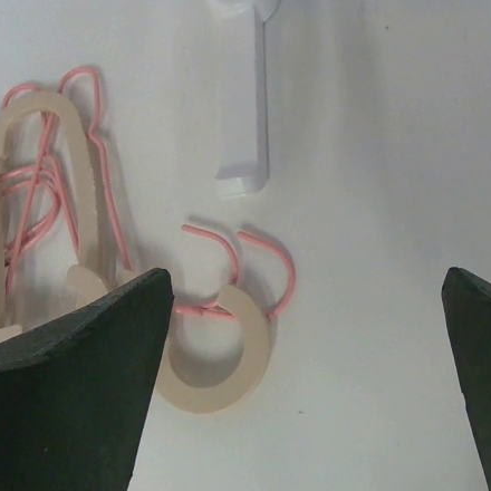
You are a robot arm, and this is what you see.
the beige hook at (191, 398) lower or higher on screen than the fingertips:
Lower.
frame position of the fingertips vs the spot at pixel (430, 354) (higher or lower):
Higher.
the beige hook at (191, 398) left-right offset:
2.7 in left.
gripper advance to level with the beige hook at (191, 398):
0.6 in.
